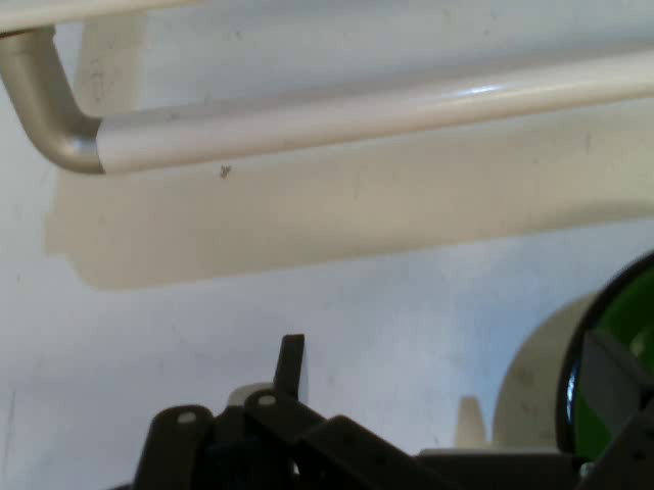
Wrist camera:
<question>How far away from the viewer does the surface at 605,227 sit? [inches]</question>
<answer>Its depth is about 11.6 inches.</answer>
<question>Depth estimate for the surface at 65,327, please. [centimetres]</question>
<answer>That's 30.0 centimetres.</answer>
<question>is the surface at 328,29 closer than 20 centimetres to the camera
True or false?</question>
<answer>false</answer>
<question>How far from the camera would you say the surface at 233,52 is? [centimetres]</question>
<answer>Looks like 33.7 centimetres.</answer>
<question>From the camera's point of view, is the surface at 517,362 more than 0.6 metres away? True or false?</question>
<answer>false</answer>
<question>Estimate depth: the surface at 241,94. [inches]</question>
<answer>The depth is 12.9 inches.</answer>
